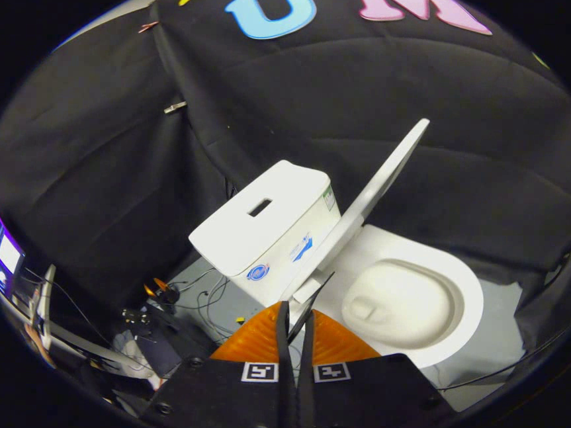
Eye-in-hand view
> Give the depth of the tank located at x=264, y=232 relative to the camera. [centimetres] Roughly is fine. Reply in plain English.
The depth of the tank located at x=264, y=232 is 46 cm.
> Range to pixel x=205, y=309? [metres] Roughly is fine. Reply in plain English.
From the lens, pixel x=205, y=309 is about 1.05 m away.
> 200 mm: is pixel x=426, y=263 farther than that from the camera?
yes
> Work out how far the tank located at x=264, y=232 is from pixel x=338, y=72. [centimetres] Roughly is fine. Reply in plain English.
The tank located at x=264, y=232 and pixel x=338, y=72 sit about 54 cm from each other.
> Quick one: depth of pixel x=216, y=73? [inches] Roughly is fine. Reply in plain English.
Pixel x=216, y=73 has a depth from the camera of 28 in.
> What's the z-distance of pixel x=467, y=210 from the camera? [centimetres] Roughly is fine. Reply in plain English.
Pixel x=467, y=210 lies at roughly 51 cm from the camera.
